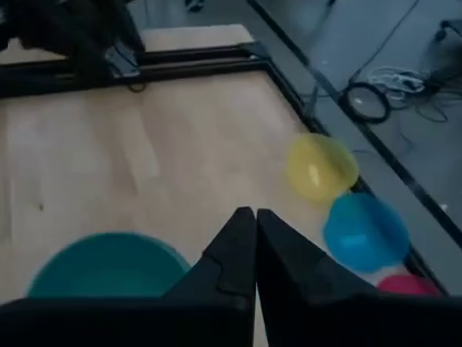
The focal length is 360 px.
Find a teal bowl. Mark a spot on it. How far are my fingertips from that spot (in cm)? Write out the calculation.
Where the fingertips would meet: at (249, 225), depth ≈ 10.9 cm
Teal bowl: at (116, 265), depth ≈ 35.1 cm
Forward = object depth - fingertip depth = 35.1 - 10.9 = 24.2 cm
Right of the fingertips ≈ -10.6 cm
Down from the fingertips ≈ 8.0 cm
Distance = sqrt(forward^2 + right^2 + down^2) = sqrt(24.2^2 + (-10.6)^2 + 8.0^2) = 27.6 cm
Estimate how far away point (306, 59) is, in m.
2.397
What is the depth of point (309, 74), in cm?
228.3
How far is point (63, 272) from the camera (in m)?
0.327
